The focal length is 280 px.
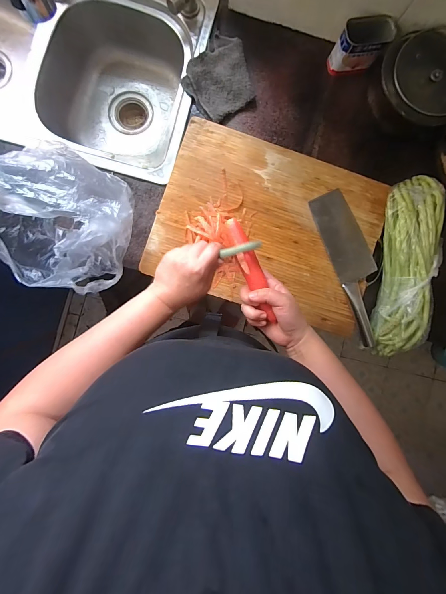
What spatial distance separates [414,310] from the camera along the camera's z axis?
20.33 inches

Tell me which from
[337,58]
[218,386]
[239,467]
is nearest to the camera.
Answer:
[239,467]

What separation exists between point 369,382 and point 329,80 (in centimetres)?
133.2

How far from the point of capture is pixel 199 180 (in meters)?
0.53

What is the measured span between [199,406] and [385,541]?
147 mm

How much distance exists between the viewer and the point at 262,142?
524mm

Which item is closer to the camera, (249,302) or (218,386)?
(218,386)

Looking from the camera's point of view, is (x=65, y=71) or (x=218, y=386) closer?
(x=218, y=386)

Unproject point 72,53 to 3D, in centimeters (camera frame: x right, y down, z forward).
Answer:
(-34.1, -55.8, 57.0)

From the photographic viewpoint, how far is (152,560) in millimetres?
180

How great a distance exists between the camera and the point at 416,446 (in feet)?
4.67

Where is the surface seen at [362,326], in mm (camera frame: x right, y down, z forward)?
(277, 50, 553)

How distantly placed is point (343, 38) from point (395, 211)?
0.35 metres

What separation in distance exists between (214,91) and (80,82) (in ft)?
1.18

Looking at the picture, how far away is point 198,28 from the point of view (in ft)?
1.66

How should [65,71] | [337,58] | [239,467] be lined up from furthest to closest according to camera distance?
[65,71] → [337,58] → [239,467]

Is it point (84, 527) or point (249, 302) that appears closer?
point (84, 527)

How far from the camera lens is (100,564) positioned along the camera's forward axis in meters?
0.18

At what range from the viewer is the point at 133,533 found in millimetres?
186

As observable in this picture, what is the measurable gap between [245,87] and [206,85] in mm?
79

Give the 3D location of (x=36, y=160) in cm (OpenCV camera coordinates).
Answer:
(-27.2, -20.4, 39.5)

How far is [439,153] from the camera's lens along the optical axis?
1.668 feet

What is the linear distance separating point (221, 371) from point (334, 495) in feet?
0.39
